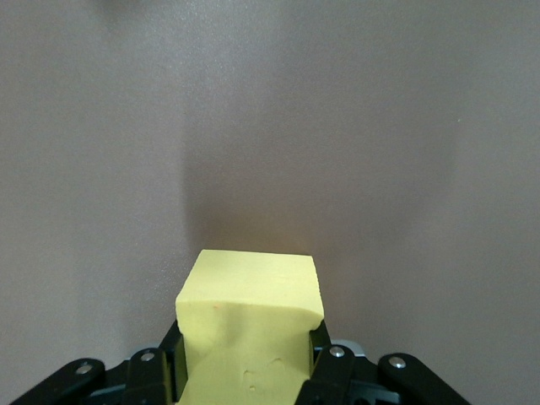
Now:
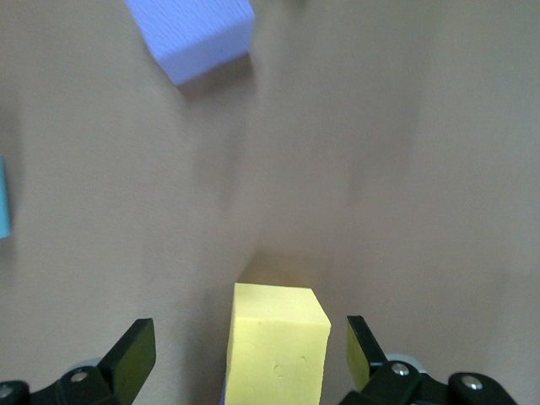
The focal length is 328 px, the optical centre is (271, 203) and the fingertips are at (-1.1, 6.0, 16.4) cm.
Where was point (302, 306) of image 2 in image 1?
[288, 281]
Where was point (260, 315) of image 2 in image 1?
[218, 295]
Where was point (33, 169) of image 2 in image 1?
out of view
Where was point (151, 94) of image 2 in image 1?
out of view
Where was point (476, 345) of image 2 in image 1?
out of view
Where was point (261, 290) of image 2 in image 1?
[235, 258]
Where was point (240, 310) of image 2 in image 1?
[190, 288]
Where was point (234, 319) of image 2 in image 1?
[177, 302]
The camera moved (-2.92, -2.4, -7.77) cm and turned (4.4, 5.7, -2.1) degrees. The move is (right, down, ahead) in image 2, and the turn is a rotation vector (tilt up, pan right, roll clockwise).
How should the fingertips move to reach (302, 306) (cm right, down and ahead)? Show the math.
Match in image 1: (288, 281)
Lens distortion: small
Without the rotation = (288, 281) rotated by (-4.4, -5.7, 2.1) degrees = (252, 308)
Shift in x = 252 − 302 = -50 px
Pixels from centre = 252 − 271 = -19 px
Depth = (focal length × move right − pixels from centre × move ahead) / shift = (328 × (-2.92) − (-19) × (-7.77)) / (-50) = (-957.76 − 147.63) / (-50) = -1105.39 / (-50) = 22.1 cm
Right of the camera = (x − centre x) × depth / focal length = (302 − 271) × 22.1 / 328 = 2.1 cm
Down from the camera = (y − centre y) × depth / focal length = (306 − 203) × 22.1 / 328 = 6.9 cm
Offset = (right, down, depth) − fingertips = (2.1, 6.9, 22.1) − (-1.1, 6.0, 16.4) = (3.2, 0.9, 5.7) cm
Between the fingers? no
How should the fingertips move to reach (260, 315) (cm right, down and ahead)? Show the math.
Match in image 1: (218, 295)
Lens distortion: small
Without the rotation = (218, 295) rotated by (-4.4, -5.7, 2.1) degrees = (178, 323)
Shift in x = 178 − 260 = -82 px
Pixels from centre = 178 − 271 = -93 px
Depth = (focal length × move right − pixels from centre × move ahead) / shift = (328 × (-2.92) − (-93) × (-7.77)) / (-82) = (-957.76 − 722.61) / (-82) = -1680.37 / (-82) = 20.5 cm
Right of the camera = (x − centre x) × depth / focal length = (260 − 271) × 20.5 / 328 = -0.7 cm
Down from the camera = (y − centre y) × depth / focal length = (315 − 203) × 20.5 / 328 = 7.0 cm
Offset = (right, down, depth) − fingertips = (-0.7, 7.0, 20.5) − (-1.1, 6.0, 16.4) = (0.4, 1.0, 4.1) cm
Between the fingers? no
